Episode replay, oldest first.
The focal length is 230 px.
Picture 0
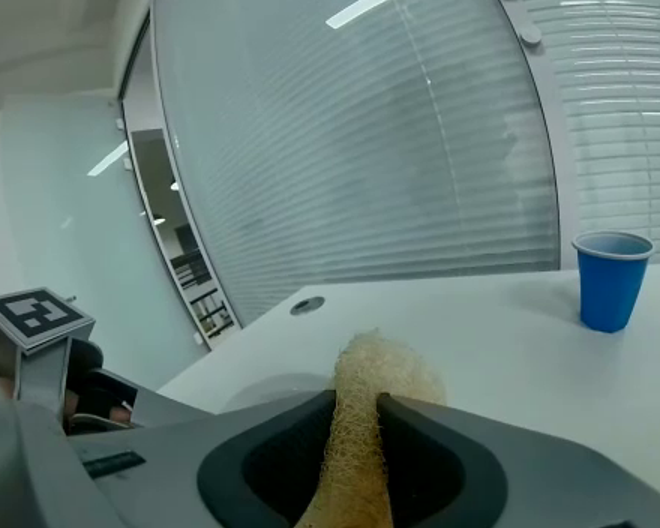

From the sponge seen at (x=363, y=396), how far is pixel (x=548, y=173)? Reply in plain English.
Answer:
The estimated distance from pixel (x=548, y=173) to the sponge seen at (x=363, y=396) is 14.7 in.
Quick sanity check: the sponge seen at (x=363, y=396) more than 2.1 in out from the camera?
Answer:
yes
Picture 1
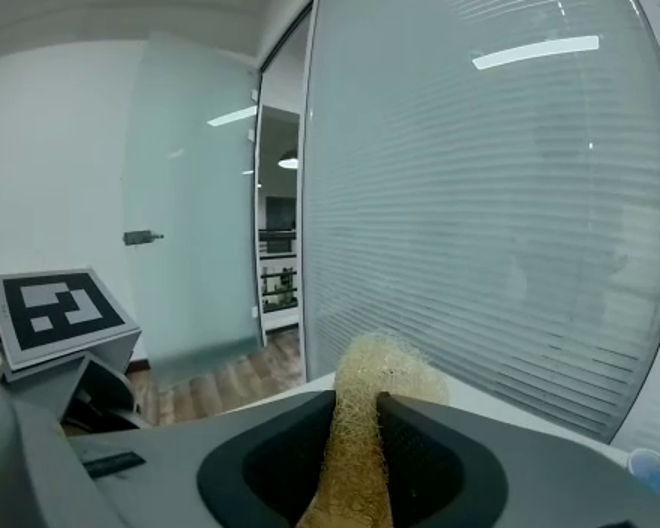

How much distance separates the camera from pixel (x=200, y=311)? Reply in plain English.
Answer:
In this image, the depth of pixel (x=200, y=311) is roughly 58.8 in.
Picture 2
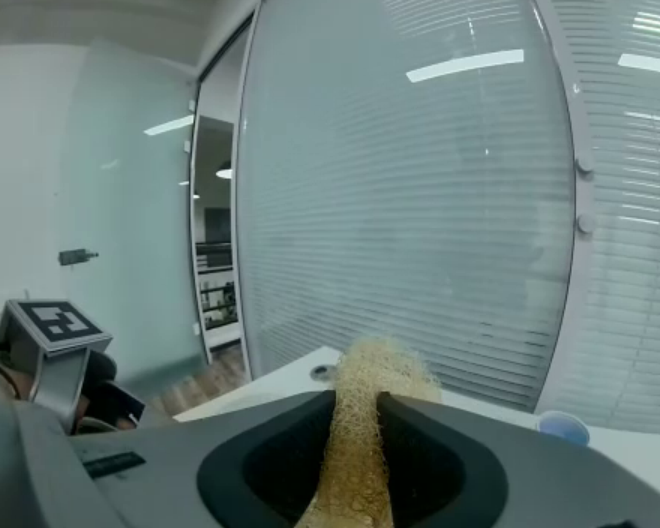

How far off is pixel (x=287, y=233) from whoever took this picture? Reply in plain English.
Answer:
The z-distance from the camera to pixel (x=287, y=233) is 27.8 in.
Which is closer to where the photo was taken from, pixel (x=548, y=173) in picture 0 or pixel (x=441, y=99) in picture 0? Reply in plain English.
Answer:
Of pixel (x=548, y=173) in picture 0 and pixel (x=441, y=99) in picture 0, the lower depth value goes to pixel (x=548, y=173) in picture 0.
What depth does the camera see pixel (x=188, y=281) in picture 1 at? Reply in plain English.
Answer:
The scene depth at pixel (x=188, y=281) in picture 1 is 55.9 in.
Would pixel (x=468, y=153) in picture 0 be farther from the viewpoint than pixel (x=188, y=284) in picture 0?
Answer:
no
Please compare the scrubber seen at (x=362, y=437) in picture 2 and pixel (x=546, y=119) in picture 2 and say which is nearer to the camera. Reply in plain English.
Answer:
Between the scrubber seen at (x=362, y=437) in picture 2 and pixel (x=546, y=119) in picture 2, the lens is nearest to the scrubber seen at (x=362, y=437) in picture 2.
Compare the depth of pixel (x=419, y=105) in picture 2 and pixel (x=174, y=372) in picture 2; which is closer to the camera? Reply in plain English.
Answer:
In the depth comparison of pixel (x=419, y=105) in picture 2 and pixel (x=174, y=372) in picture 2, the closer one is pixel (x=419, y=105) in picture 2.
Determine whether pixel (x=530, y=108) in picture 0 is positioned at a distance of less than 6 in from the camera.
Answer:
no
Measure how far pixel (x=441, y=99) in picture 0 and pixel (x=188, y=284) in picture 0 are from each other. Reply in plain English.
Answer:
A straight line from pixel (x=441, y=99) in picture 0 to pixel (x=188, y=284) in picture 0 would be 84.4 in long.
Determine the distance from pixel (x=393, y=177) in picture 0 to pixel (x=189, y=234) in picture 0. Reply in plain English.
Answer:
Pixel (x=393, y=177) in picture 0 and pixel (x=189, y=234) in picture 0 are 107.0 in apart.
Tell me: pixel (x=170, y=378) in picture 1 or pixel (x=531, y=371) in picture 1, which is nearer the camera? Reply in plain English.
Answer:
Of pixel (x=170, y=378) in picture 1 and pixel (x=531, y=371) in picture 1, the lower depth value goes to pixel (x=531, y=371) in picture 1.
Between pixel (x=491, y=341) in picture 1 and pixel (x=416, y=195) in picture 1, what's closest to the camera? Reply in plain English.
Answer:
In the comparison between pixel (x=491, y=341) in picture 1 and pixel (x=416, y=195) in picture 1, the closer to the camera is pixel (x=491, y=341) in picture 1.
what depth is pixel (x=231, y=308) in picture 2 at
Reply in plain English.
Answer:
Pixel (x=231, y=308) in picture 2 has a depth from the camera of 84.9 in.
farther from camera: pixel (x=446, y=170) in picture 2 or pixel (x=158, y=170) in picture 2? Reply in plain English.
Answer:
Looking at pixel (x=446, y=170) in picture 2 and pixel (x=158, y=170) in picture 2, the one further back is pixel (x=158, y=170) in picture 2.
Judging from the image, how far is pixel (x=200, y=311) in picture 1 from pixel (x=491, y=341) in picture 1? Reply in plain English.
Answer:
The vector from pixel (x=200, y=311) in picture 1 to pixel (x=491, y=341) in picture 1 has a length of 66.2 in.
